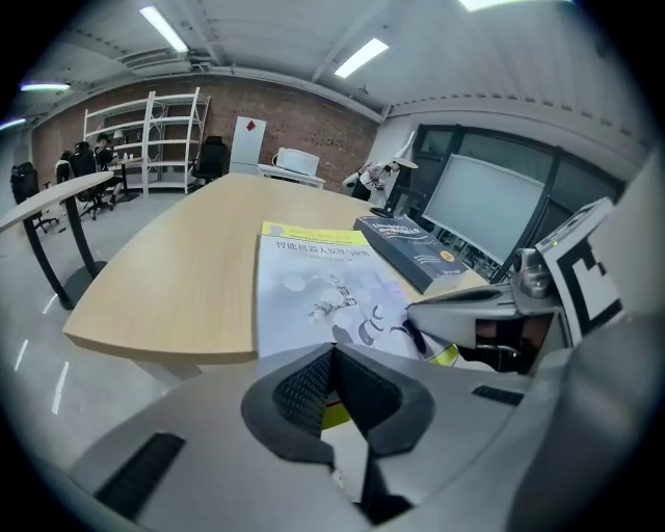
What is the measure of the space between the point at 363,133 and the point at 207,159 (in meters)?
3.44

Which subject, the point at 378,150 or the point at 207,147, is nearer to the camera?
the point at 207,147

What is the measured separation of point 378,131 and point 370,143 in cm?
37.1

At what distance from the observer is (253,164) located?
2.45 m

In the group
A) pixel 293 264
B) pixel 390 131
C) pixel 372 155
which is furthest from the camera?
pixel 372 155

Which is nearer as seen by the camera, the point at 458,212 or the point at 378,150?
the point at 458,212

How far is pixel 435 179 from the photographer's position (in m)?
2.20

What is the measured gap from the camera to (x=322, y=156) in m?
3.21

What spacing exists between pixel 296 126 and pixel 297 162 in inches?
79.47

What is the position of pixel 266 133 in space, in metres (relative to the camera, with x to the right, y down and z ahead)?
(-1.334, -2.776, 2.558)

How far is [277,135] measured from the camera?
104.55 inches

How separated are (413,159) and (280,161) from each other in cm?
274.1

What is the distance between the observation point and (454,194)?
6.561ft

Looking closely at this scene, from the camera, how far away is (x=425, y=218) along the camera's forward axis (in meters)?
2.54

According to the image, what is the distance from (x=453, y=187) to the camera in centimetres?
200.0

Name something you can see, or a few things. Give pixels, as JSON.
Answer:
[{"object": "yellow book", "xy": [323, 286]}]

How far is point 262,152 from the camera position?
9.135 ft

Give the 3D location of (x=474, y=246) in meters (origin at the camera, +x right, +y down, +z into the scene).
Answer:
(2.117, -0.293, 1.836)
